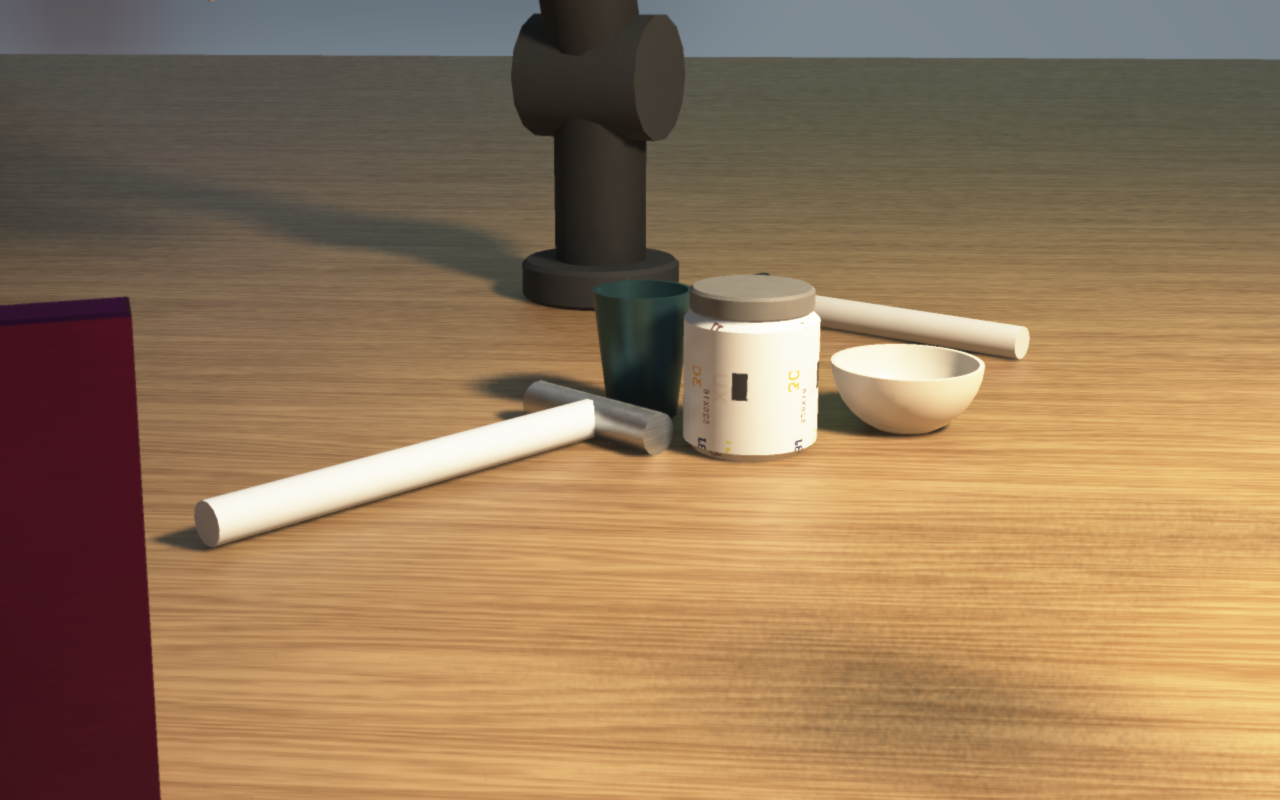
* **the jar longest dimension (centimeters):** 11.6
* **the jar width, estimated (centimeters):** 8.2
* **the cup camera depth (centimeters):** 99.9
